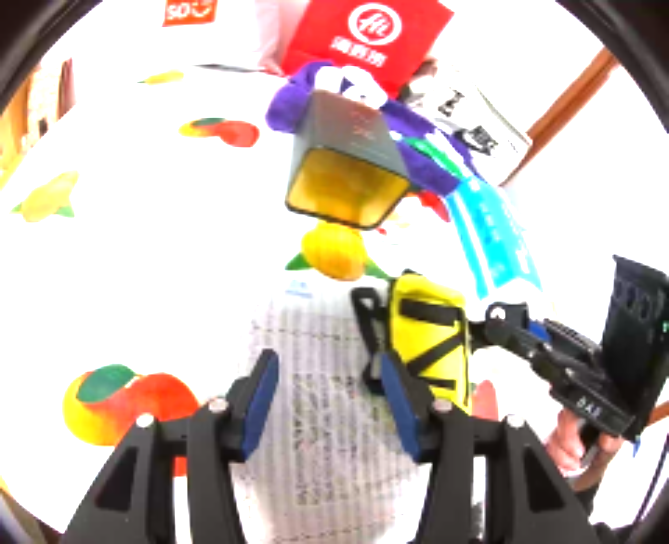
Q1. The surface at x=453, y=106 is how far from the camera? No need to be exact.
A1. 36 centimeters

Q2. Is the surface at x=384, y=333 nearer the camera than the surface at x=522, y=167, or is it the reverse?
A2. The surface at x=384, y=333

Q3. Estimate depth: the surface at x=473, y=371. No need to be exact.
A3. 19 centimeters

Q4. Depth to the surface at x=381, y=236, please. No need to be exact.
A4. 21 centimeters

